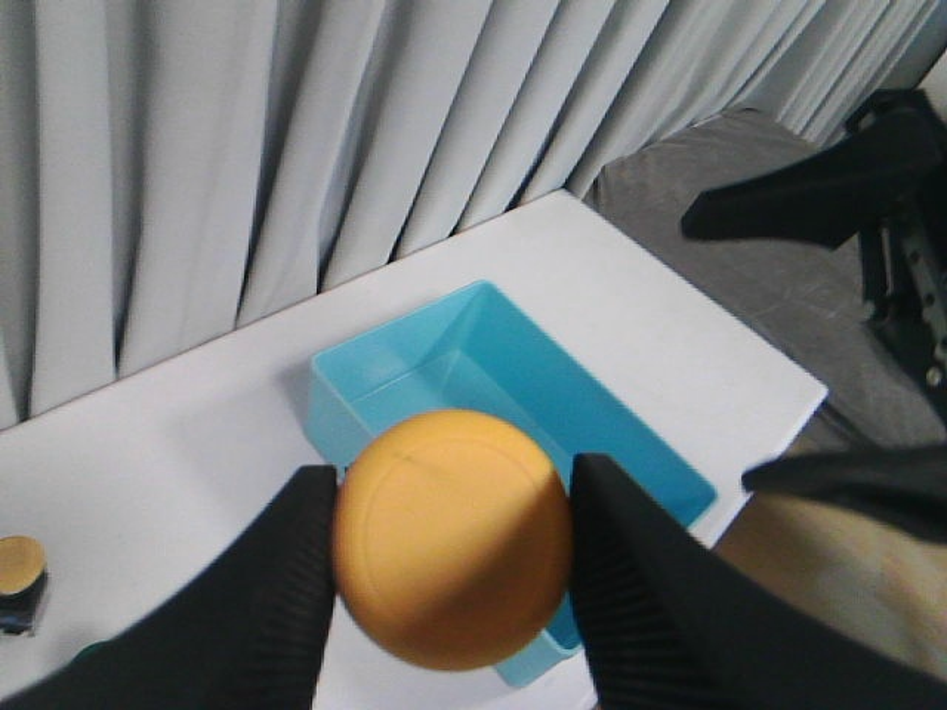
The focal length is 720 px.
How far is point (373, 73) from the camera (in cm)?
66.3
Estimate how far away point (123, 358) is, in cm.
66.4
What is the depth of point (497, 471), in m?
0.110
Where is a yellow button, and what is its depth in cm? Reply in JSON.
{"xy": [452, 540], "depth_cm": 10.5}
